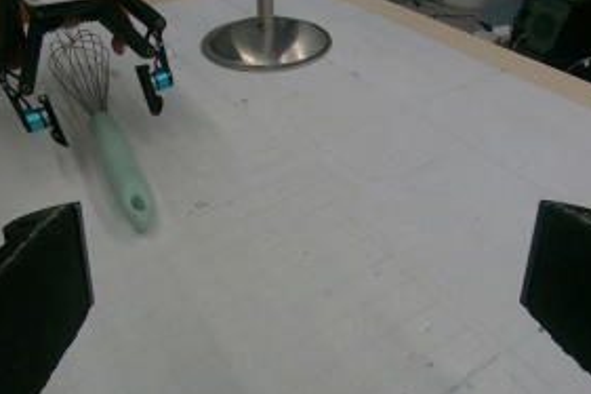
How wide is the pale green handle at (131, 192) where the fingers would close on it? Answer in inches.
1.0 inches

